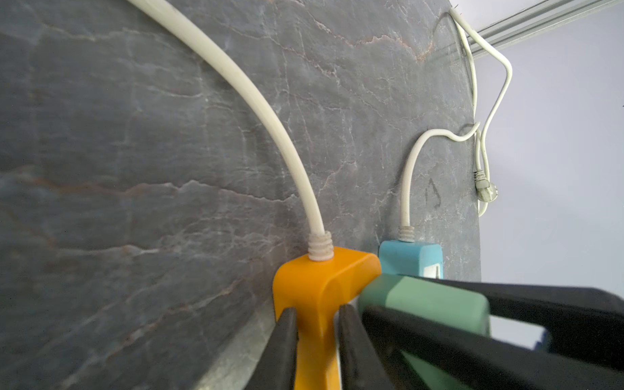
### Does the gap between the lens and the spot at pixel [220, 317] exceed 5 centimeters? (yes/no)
yes

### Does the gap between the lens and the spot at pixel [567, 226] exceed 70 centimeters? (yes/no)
no

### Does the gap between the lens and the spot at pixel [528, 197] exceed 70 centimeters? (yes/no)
no

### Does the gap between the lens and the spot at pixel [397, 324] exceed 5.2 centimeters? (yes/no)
yes

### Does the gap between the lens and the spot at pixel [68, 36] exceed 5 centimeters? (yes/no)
yes

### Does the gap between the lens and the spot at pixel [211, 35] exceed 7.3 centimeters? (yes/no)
yes

